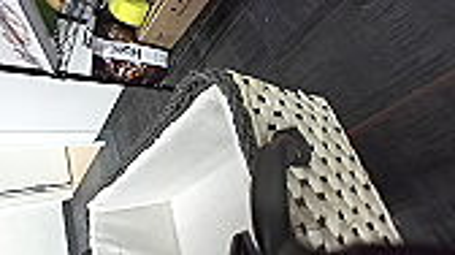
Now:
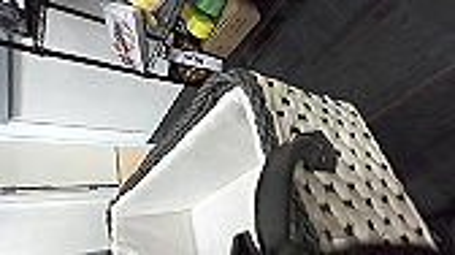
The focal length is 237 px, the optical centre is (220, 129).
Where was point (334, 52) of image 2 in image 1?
[303, 45]
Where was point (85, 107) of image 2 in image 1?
[1, 108]
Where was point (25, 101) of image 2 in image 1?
out of view
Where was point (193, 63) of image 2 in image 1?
[128, 57]
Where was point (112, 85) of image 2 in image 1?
[32, 80]
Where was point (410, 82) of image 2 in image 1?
[395, 92]
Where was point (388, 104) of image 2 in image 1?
[368, 117]
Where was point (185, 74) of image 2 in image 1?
[117, 71]
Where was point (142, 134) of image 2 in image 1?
[87, 132]
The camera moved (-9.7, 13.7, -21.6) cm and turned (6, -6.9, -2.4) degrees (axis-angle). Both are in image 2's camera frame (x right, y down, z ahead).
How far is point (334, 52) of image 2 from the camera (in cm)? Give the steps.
Same point in image 1: (303, 45)
Lens distortion: small
With the camera's turn undone = (303, 45) rotated by (-6, 6.9, 2.4) degrees = (337, 73)
Disparity in y = 73 - 52 = 21 px
Pixels from centre = 73 - 129 = -56 px
Depth = (focal length * move down - pixels from centre * move ahead) / disparity = (237 * 13.7 - (-56) * (-21.6)) / 21 = (3246.9 - 1209.6) / 21 = 2037.3 / 21 = 97.0 cm
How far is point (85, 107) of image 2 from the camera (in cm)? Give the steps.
Same point in image 1: (1, 108)
Lens distortion: small
With the camera's turn undone = (1, 108) rotated by (-6, 6.9, 2.4) degrees = (50, 126)
Disparity in x = 50 - 85 = -35 px
Pixels from centre = 50 - 220 = -170 px
Depth = (focal length * move right - pixels from centre * move ahead) / disparity = (237 * (-9.7) - (-170) * (-21.6)) / (-35) = (-2298.9 - 3672) / (-35) = -5970.9 / (-35) = 170.6 cm
